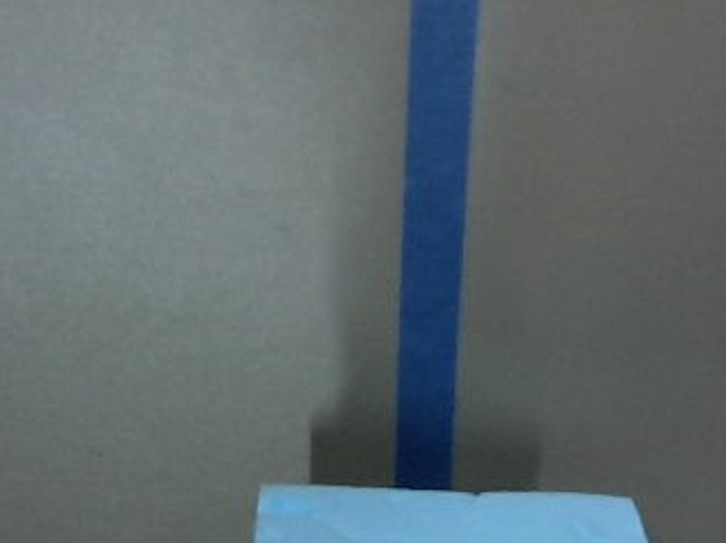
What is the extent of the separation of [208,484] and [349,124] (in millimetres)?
72

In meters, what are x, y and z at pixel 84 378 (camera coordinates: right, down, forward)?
(-0.049, 0.019, 0.181)

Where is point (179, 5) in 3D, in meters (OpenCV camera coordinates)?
(-0.028, -0.040, 0.158)

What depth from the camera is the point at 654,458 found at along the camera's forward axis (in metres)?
0.178

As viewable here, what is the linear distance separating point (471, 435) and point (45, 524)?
0.082 m

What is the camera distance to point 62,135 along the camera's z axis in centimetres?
16.6

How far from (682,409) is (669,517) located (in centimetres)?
2.2

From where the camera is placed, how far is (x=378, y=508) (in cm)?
16.1

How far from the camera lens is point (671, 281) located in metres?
0.166

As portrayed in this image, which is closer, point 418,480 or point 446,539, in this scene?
point 446,539

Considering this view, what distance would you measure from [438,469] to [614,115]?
68mm

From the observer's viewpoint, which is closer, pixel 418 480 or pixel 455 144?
pixel 455 144

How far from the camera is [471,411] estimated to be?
0.177 meters

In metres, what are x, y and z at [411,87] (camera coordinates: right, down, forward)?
(0.007, -0.028, 0.159)

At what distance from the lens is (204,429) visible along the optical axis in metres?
0.183

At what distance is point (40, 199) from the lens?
0.558 ft

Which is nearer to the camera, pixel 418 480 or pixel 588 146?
pixel 588 146

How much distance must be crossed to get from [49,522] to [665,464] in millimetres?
114

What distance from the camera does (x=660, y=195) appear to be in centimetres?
16.2

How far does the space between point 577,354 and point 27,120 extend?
0.098 meters

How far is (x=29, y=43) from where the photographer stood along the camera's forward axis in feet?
0.529
